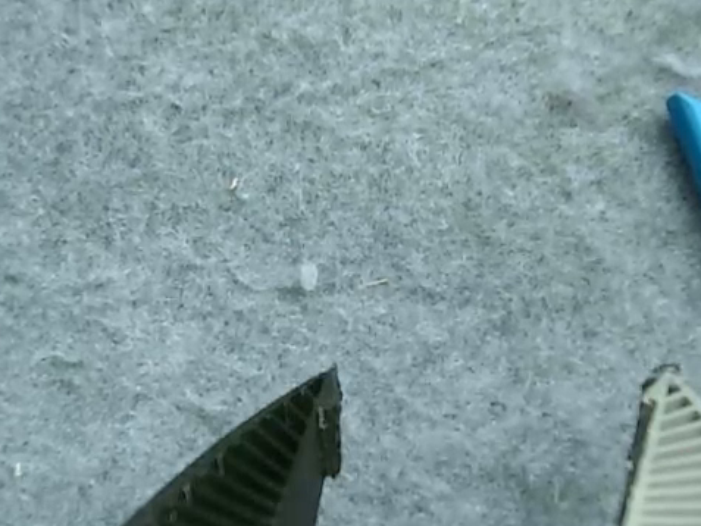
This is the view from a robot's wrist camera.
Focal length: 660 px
Q1. Does the surface at (247, 501) appear closer to the camera than the surface at (562, 360) in this picture?
A1. yes

Q2. Quick one: depth of the surface at (222, 190)? Measure in cm. Round it.
A2. 15 cm

Q3. Tell me the distance from the viewpoint to the surface at (479, 393). Measure in cm. Round it.
A3. 14 cm

Q4. Depth of the surface at (421, 385) from the viewer? Measure in cm. Round it.
A4. 14 cm

Q5. So is the surface at (518, 88) further from the camera than 8 cm, would you say?
A5. yes

Q6. i need the depth for the surface at (494, 272)
Measure in cm. Round it.
A6. 14 cm

